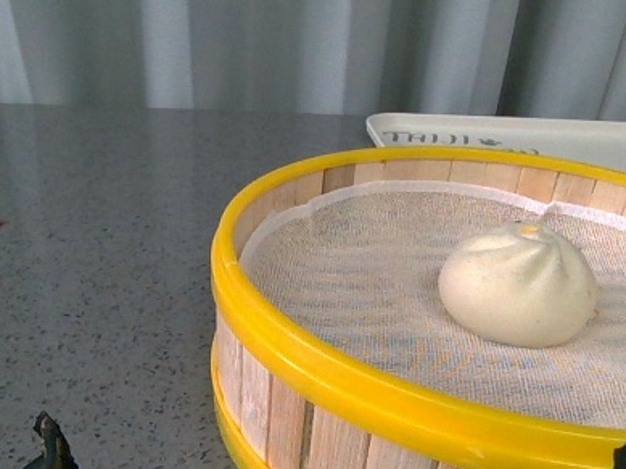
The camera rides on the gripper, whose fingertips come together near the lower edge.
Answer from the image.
Along the gripper's pointing direction, the steamer basket at (412, 408) lies ahead of the fingertips by 46 mm.
The lateral shift required before the jaws line up with the steamer basket at (412, 408) is 22 mm to the right.
